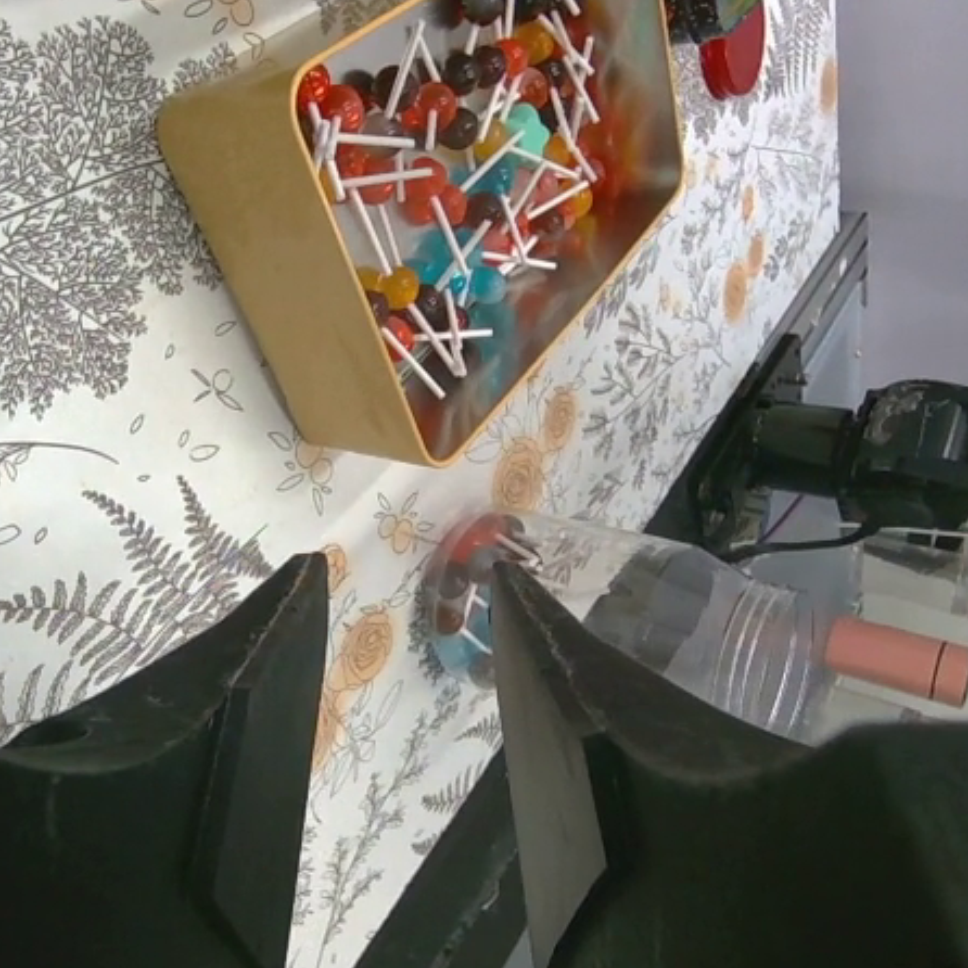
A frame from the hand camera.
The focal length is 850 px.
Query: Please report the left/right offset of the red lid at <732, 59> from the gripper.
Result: I'd say 0.169 m right.
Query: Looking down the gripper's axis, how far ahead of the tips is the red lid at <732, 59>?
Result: Around 0.378 m to go.
